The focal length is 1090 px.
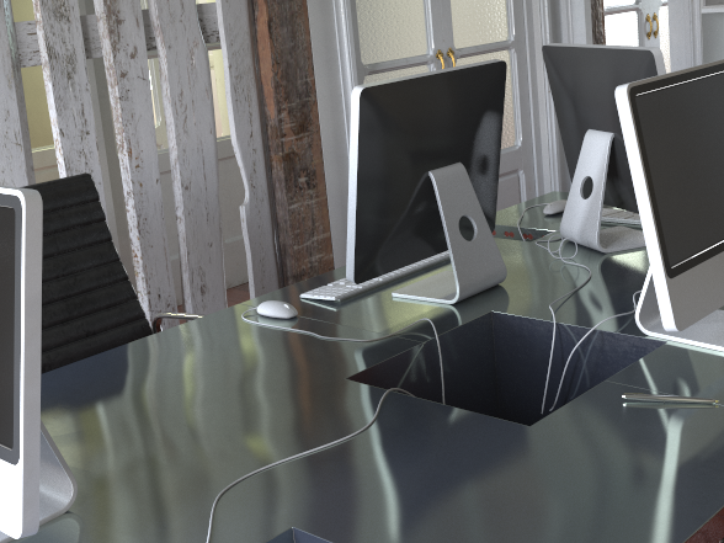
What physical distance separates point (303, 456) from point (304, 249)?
1.95 meters

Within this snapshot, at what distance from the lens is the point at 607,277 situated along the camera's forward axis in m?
2.39

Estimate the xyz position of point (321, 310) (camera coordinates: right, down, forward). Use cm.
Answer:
(-9, 8, 236)

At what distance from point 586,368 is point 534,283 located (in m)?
0.33

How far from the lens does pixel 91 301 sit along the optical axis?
2.62 m

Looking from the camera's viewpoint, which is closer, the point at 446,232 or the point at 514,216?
the point at 446,232

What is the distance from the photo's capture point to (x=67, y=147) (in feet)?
9.70

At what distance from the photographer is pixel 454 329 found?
216cm

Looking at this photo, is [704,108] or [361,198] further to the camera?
[361,198]

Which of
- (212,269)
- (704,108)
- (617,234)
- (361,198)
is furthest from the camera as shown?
(212,269)

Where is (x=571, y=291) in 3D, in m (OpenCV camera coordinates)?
(0.44, 0.04, 2.30)

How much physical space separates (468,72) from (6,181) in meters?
1.28

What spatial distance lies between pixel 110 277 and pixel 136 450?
99cm

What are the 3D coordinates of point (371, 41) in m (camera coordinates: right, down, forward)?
(0.03, -0.81, 3.77)

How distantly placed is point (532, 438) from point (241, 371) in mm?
630

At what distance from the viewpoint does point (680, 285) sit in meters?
1.80

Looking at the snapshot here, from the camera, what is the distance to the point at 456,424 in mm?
1714

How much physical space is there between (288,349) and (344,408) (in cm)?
34

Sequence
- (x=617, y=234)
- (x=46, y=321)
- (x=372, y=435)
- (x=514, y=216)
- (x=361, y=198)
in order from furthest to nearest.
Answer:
(x=514, y=216), (x=617, y=234), (x=46, y=321), (x=361, y=198), (x=372, y=435)

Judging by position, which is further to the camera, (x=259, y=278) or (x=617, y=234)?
(x=259, y=278)

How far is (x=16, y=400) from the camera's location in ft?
4.32

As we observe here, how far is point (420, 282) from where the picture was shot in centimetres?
246

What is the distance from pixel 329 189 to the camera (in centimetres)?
362
